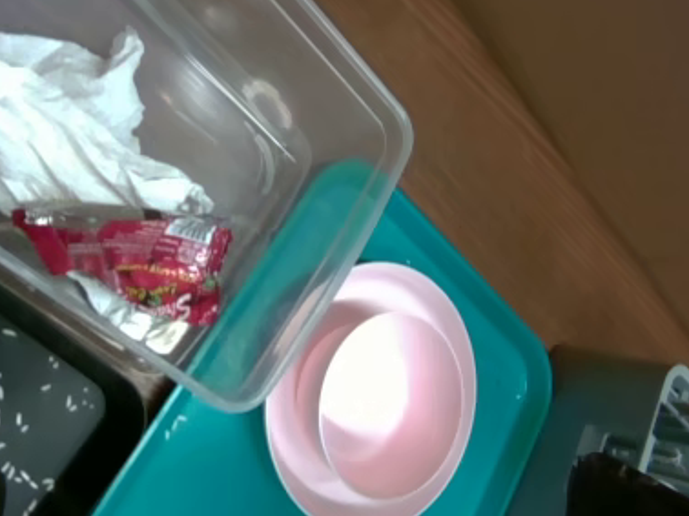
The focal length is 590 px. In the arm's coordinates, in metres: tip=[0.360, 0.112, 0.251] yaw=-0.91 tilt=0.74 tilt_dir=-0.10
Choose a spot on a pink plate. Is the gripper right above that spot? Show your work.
Pink plate: at (385, 288)
Where the gripper would land: (30, 349)
Gap right in the picture ≈ 0.232 m
Gap up in the picture ≈ 0.035 m
Picture right, in the arm's axes = (cos(yaw), sin(yaw)) = (cos(-0.91), sin(-0.91)) = (0.614, -0.790)
Picture up, in the arm's axes = (-sin(yaw), cos(yaw)) = (0.790, 0.614)
Move = gap right · picture right + gap up · picture up = 0.232 · (0.614, -0.790) + 0.035 · (0.790, 0.614) = (0.170, -0.162) m
New position = tip + move = (0.360, 0.112) + (0.170, -0.162) = (0.530, -0.050) m
Length of the move = √(0.170² + (-0.162)²) = 0.235 m
Lined up (within 0.02 m)? 0.235 ≥ 0.02, so no
